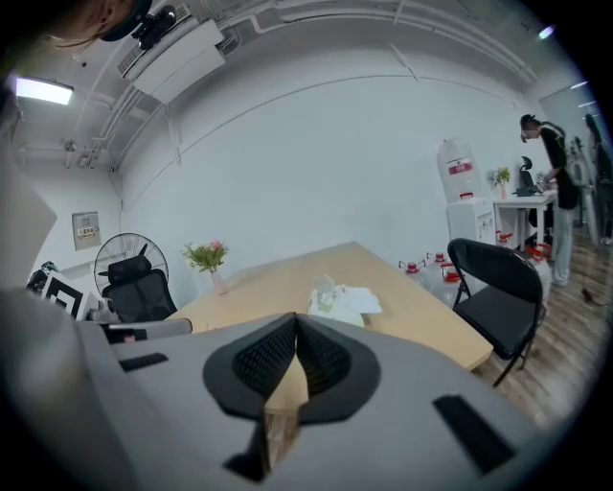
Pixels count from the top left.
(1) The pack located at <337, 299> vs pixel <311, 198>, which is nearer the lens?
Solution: The pack located at <337, 299> is in front.
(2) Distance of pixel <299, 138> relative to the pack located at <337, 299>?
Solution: Close to 116.0 centimeters.
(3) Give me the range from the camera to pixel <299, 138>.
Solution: The camera is 97.1 centimeters from pixel <299, 138>.
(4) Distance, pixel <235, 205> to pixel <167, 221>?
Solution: I'd say 99.8 centimeters.
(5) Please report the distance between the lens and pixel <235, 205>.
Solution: 112.6 centimeters or so.
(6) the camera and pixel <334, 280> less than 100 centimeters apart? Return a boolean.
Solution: True
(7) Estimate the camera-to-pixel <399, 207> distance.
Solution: Approximately 94.3 centimeters.
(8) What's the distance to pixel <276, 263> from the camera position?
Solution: Roughly 106.3 centimeters.
